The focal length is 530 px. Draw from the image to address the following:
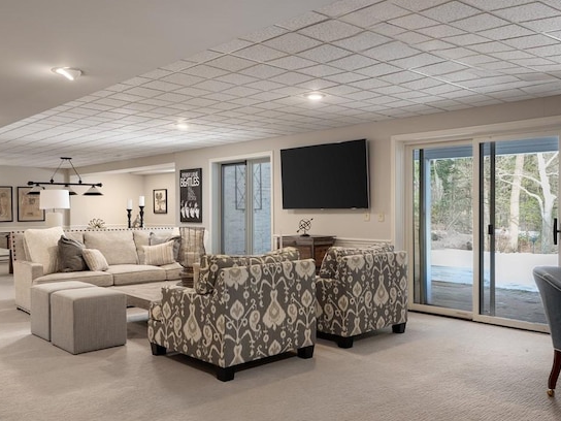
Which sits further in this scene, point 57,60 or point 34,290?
point 34,290

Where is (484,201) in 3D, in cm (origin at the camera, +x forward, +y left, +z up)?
(580, -222, 10)

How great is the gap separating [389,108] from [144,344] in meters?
3.45

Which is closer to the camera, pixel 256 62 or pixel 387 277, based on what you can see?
pixel 256 62

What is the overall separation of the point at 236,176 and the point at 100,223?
2868 mm

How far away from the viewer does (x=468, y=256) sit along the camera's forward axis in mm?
5995

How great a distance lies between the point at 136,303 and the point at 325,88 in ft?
8.82

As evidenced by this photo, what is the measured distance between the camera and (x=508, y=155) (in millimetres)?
5611

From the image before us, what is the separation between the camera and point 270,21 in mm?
2376

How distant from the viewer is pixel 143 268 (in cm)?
669

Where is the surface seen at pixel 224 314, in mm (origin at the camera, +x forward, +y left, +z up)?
(3686, 394, -725)

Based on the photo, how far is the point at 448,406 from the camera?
3327 mm

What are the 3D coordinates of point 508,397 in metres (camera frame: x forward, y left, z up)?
(3.48, -1.49, -1.23)

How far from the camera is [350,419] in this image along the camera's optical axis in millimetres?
3095

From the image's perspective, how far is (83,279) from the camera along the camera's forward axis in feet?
19.7

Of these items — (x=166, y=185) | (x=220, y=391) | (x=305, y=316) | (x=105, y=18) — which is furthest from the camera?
(x=166, y=185)

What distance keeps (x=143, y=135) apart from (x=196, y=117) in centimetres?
175

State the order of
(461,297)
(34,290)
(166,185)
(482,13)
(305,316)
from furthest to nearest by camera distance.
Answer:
(166,185), (461,297), (34,290), (305,316), (482,13)

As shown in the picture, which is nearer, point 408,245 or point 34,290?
point 34,290

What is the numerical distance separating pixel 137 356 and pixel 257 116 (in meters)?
2.97

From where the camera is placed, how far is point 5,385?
3.63 meters

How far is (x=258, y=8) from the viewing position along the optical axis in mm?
2205

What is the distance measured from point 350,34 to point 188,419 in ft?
8.29
